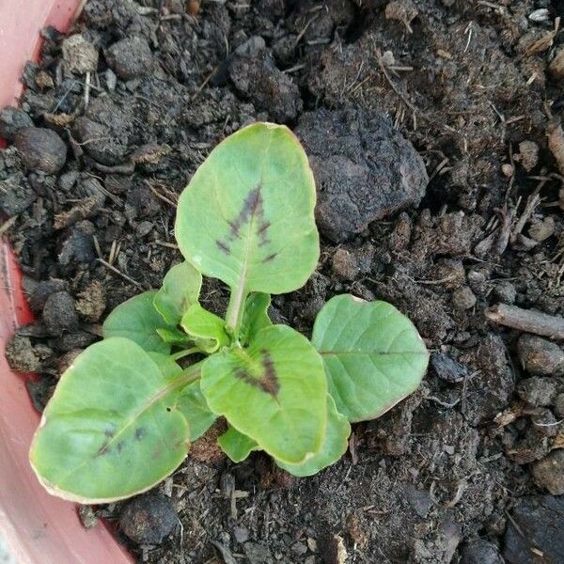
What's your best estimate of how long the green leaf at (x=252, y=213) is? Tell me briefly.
2.0 inches.
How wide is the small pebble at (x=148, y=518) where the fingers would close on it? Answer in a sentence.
I'd say 0.5 inches.
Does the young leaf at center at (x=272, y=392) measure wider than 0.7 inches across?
Yep.
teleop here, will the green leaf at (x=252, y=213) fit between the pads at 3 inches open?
Yep.
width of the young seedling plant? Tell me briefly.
Somewhere near 3.4 inches.
